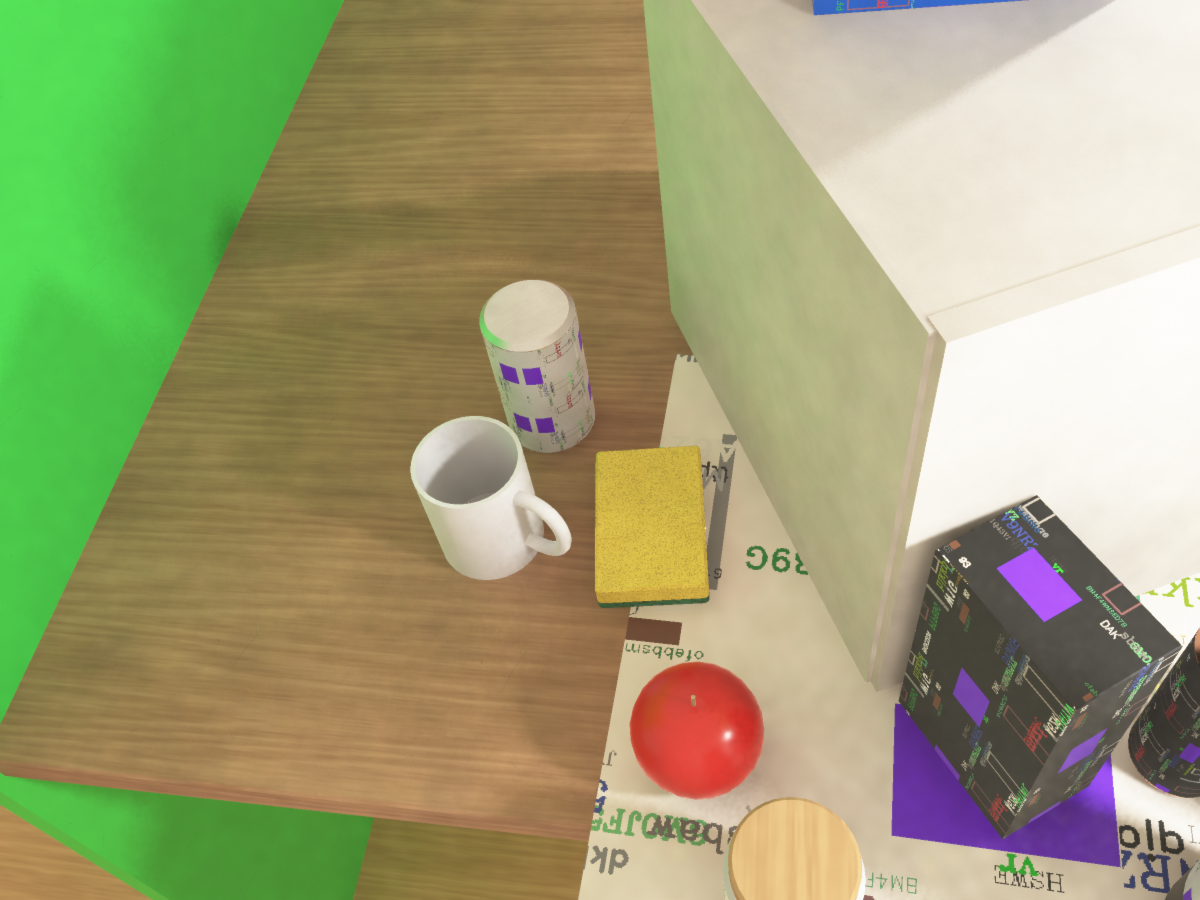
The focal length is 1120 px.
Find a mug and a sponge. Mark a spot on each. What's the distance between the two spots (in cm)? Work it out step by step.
Mug: pixel (474, 475), depth ≈ 79.7 cm
Sponge: pixel (650, 528), depth ≈ 75.8 cm
Difference in the image plane ≈ 12.8 cm
Depth difference = 79.7 - 75.8 = 3.9 cm
Total distance = sqrt(difference in the image plane^2 + depth difference^2) = sqrt(12.8^2 + 3.9^2) = 13.4 cm
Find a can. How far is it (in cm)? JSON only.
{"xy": [539, 364], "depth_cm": 75.2}
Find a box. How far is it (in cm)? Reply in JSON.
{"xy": [1028, 663], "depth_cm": 51.1}
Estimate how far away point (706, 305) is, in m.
0.783
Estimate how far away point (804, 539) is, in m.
0.732
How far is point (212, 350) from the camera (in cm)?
94.0
